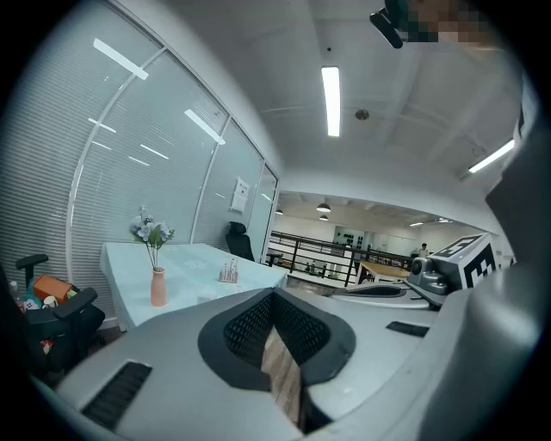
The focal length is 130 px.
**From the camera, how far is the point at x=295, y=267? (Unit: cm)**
343 centimetres

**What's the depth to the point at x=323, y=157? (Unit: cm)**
305 centimetres

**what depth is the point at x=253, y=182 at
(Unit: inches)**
88 inches

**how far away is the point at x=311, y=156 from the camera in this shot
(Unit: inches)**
124 inches

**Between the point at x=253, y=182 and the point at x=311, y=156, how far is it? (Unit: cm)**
190 centimetres

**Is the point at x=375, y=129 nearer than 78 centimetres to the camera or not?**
no

